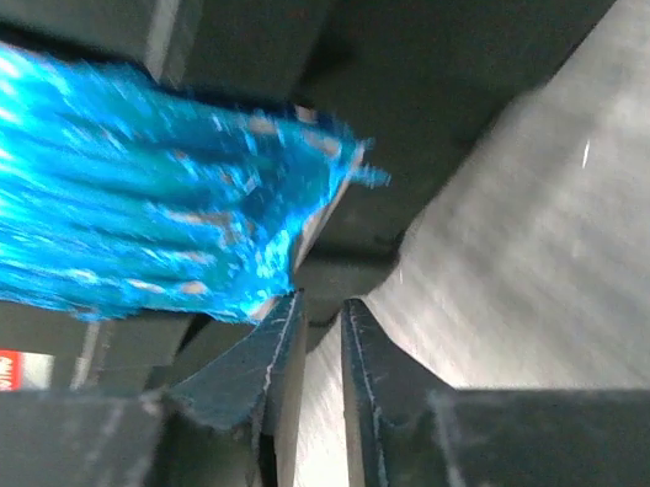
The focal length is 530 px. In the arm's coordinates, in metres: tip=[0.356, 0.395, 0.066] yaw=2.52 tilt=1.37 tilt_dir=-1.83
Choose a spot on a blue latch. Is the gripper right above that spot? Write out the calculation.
Blue latch: pixel (102, 159)
Going straight down, the gripper lands at: (456, 319)
Offset right in the image ≈ 0.007 m (measured parallel to the ground, though from here the point appears left of the landing spot)
Offset up in the image ≈ 0.028 m
Image right, in the arm's axes = (cos(yaw), sin(yaw)) = (cos(2.52), sin(2.52)) = (-0.813, 0.582)
Image up, in the arm's axes = (-sin(yaw), cos(yaw)) = (-0.582, -0.813)
Move = offset right * image right + offset up * image up = 0.007 * (-0.813, 0.582) + 0.028 * (-0.582, -0.813) = (-0.022, -0.019) m
New position = tip + move = (0.356, 0.395) + (-0.022, -0.019) = (0.334, 0.376) m
Length of the move = sqrt((-0.022)^2 + (-0.019)^2) = 0.029 m
Lined up (within 0.02 m)? 0.029 >= 0.02, so no
